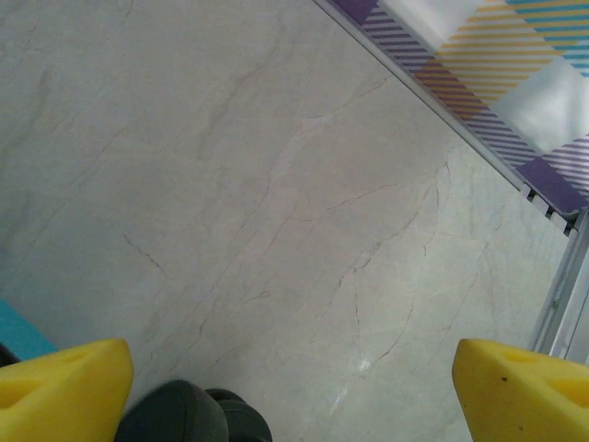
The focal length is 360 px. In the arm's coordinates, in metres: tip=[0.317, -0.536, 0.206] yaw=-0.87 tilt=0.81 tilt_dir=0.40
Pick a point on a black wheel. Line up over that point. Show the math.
Black wheel: pixel (227, 393)
Going straight down, the gripper lands at: (215, 346)
Gap right in the picture ≈ 0.009 m
Gap up in the picture ≈ -0.031 m
Picture right, in the arm's axes = (cos(yaw), sin(yaw)) = (cos(-0.87), sin(-0.87)) = (0.645, -0.764)
Picture up, in the arm's axes = (-sin(yaw), cos(yaw)) = (0.764, 0.645)
Move = gap right × picture right + gap up × picture up = 0.009 × (0.645, -0.764) + (-0.031) × (0.764, 0.645) = (-0.018, -0.027) m
Goal = tip + move = (0.317, -0.536) + (-0.018, -0.027) = (0.299, -0.563) m
Length of the move = √((-0.018)² + (-0.027)²) = 0.032 m
Lined up before moving (within 0.02 m)? 0.032 ≥ 0.02, so no
